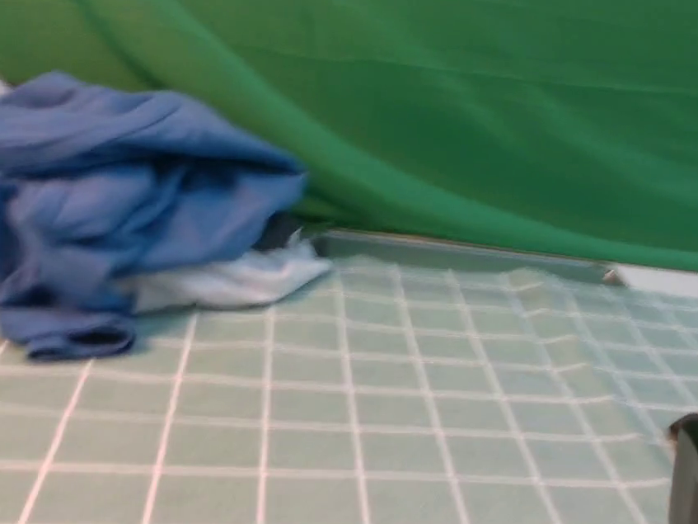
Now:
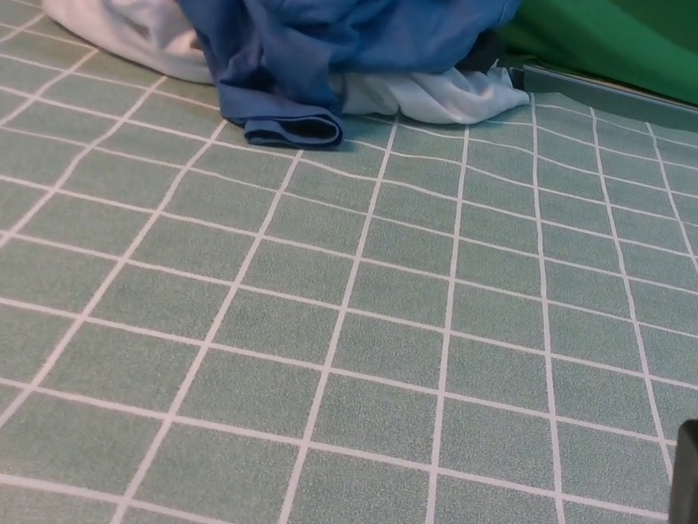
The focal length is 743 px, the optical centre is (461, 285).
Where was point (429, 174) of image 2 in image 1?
[234, 361]
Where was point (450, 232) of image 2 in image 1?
[258, 420]
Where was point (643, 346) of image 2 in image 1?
[462, 501]
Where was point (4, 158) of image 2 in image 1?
out of view
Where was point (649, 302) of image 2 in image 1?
[465, 453]
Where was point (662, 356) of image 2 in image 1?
[482, 508]
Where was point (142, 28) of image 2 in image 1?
out of view
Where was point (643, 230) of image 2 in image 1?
[453, 380]
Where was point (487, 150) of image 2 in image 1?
[293, 324]
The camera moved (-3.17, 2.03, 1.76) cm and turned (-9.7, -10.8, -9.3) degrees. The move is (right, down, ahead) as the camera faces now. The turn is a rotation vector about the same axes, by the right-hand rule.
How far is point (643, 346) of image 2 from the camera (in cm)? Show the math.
Same point in image 1: (462, 501)
Lens distortion: small
With the camera's turn undone = (462, 501) rotated by (9.7, 10.8, 9.3) degrees = (577, 381)
Shift in x = 577 - 643 = -66 px
Pixels from centre = 577 - 461 = 116 px
Depth = (focal length * move right - pixels from centre * move ahead) / shift = (743 * (-3.17) - 116 * 1.76) / (-66) = (-2355.31 - 204.16) / (-66) = -2559.47 / (-66) = 38.8 cm
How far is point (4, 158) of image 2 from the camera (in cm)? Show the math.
Same point in image 1: out of view, so can't triangulate
Estimated depth: about 38.4 cm
